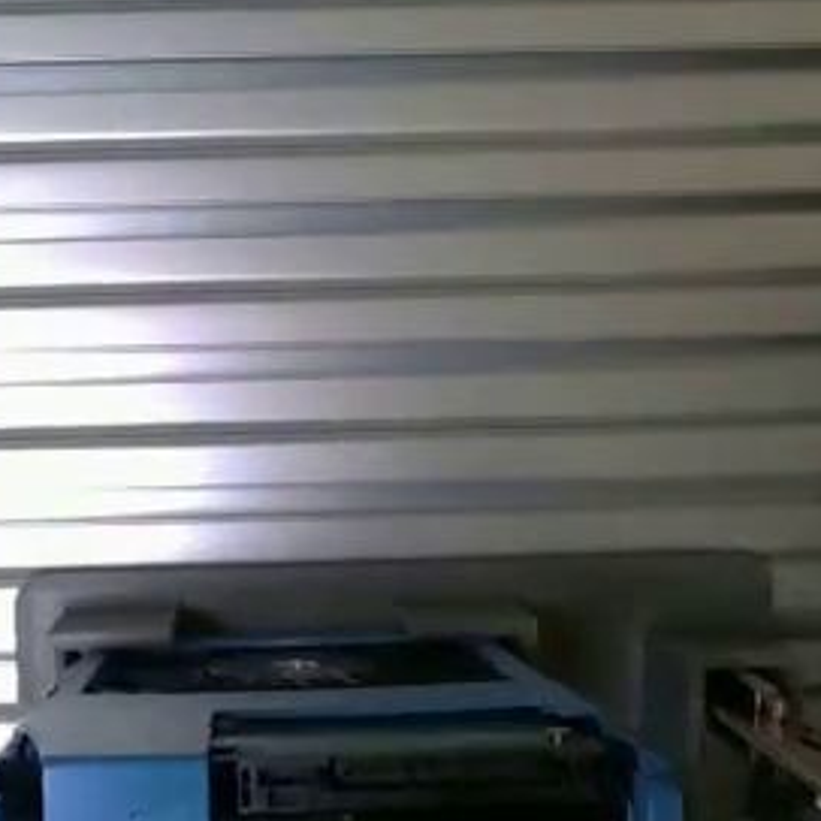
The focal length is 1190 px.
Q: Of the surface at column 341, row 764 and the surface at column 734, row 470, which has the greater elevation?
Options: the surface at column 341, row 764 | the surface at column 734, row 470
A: the surface at column 341, row 764
